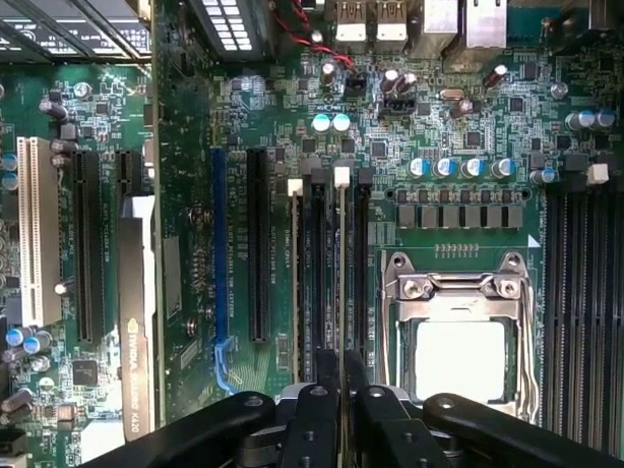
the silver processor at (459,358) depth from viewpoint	19.0 centimeters
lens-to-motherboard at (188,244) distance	14.8 centimeters
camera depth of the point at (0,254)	18.9 centimeters
